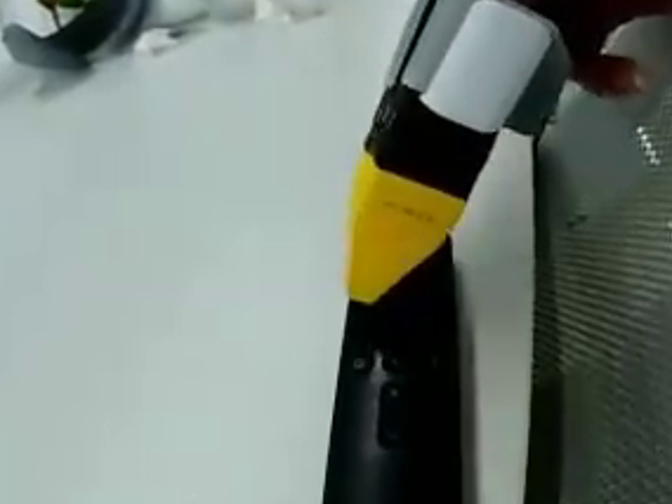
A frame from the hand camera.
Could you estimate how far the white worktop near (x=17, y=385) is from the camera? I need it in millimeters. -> Close to 172 millimeters.
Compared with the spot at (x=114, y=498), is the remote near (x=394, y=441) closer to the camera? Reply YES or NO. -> YES
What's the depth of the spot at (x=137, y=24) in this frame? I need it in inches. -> Estimated at 19.6 inches.
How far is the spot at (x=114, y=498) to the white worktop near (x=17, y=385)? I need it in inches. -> That's roughly 3.0 inches.
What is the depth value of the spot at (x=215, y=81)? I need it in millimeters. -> I'd say 375 millimeters.
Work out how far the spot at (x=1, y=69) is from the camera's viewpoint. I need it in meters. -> The camera is 0.609 meters from the spot at (x=1, y=69).
